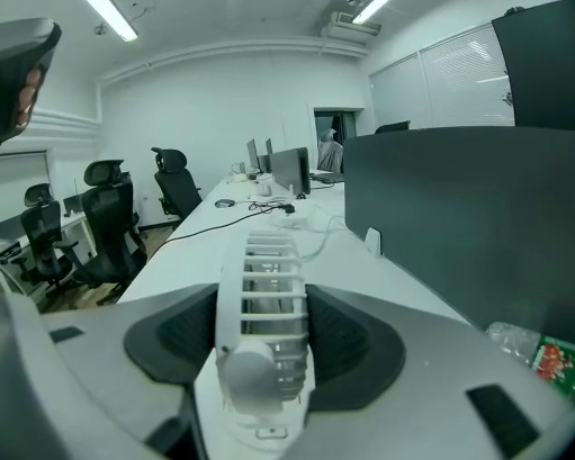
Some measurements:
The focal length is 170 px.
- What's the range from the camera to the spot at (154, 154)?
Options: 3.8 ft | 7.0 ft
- 7.0 ft
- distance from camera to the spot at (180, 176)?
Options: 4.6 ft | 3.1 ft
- 3.1 ft
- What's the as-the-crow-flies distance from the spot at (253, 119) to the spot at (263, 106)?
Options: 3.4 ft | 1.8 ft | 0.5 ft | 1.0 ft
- 1.0 ft
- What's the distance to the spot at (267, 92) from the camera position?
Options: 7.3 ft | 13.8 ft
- 7.3 ft
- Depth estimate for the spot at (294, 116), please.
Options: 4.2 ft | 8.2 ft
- 8.2 ft
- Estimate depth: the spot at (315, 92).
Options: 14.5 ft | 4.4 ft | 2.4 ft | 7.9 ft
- 7.9 ft
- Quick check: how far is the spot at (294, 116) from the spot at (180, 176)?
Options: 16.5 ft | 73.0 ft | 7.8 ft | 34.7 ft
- 7.8 ft
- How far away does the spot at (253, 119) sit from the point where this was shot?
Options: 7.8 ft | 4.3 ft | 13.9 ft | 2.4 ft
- 7.8 ft
